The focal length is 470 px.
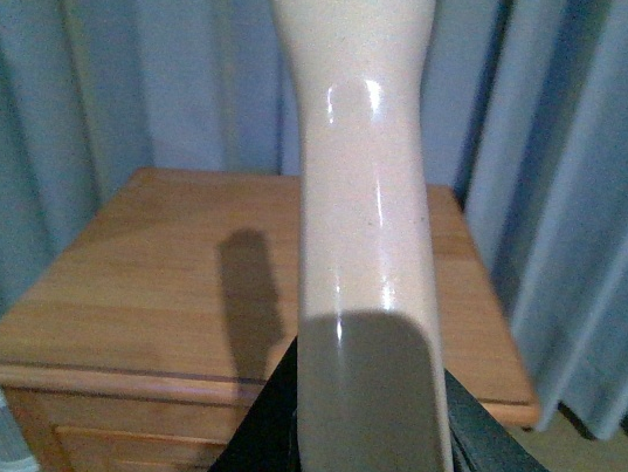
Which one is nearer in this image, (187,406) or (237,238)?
(187,406)

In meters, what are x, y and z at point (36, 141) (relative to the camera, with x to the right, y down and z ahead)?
(-0.381, -0.130, 0.637)

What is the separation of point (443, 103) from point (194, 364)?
1.509ft

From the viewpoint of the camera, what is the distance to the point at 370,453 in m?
0.07

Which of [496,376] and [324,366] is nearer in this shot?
[324,366]

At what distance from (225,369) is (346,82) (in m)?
0.36

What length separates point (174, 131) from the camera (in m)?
0.69

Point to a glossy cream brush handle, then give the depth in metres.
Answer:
(361,192), 0.079 metres

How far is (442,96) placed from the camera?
0.62m

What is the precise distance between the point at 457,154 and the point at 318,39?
611mm

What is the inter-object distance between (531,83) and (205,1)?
0.42m

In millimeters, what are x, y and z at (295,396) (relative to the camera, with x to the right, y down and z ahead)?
(-3, 27, 79)

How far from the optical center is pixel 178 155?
711mm

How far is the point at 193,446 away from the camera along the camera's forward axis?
436 mm

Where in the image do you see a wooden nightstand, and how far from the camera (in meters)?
[174, 285], 0.495 meters

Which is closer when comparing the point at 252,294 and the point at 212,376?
the point at 212,376

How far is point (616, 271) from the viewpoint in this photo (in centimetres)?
67.2

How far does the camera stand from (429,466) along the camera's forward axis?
0.212ft

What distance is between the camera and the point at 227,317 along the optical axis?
1.491 feet
